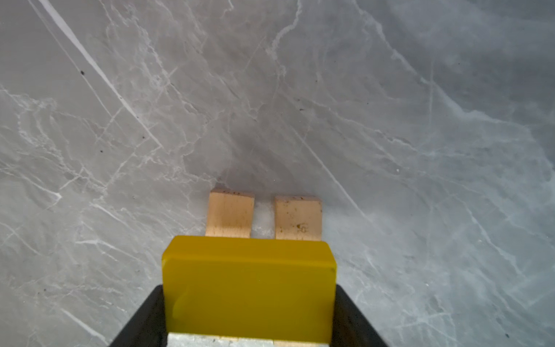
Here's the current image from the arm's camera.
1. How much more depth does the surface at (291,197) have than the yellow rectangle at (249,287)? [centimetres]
5.9 cm
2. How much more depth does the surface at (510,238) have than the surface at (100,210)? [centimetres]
2.1 cm
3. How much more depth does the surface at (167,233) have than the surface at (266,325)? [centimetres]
5.3 cm
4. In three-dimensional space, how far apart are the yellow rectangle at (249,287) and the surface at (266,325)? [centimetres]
1.5 cm
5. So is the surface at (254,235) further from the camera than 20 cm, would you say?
No
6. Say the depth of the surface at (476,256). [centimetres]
16.0 cm
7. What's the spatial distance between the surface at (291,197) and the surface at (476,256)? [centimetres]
11.2 cm
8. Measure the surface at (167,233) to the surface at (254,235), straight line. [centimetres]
5.3 cm
